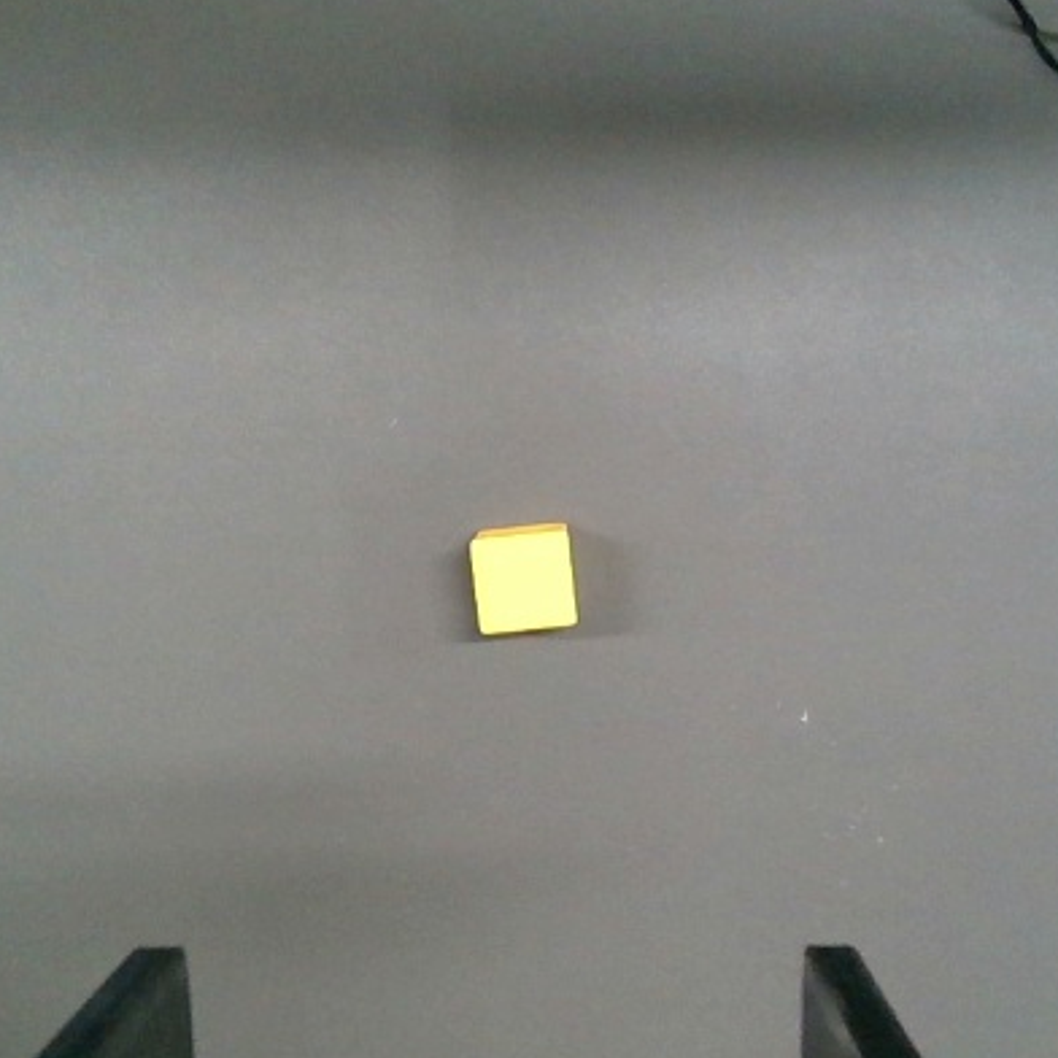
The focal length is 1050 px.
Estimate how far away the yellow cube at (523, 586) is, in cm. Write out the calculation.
True size ≈ 5.4 cm
Edge pixels: (517, 526), (529, 631)
Size in pixels = √((529 - 517)² + (631 - 526)²) = 106 px
Depth = focal length · true size / size in pixels = 1050 · 5.4 / 106 = 53.5 cm
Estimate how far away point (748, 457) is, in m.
0.58
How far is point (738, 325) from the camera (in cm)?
56.6
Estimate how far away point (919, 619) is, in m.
0.59
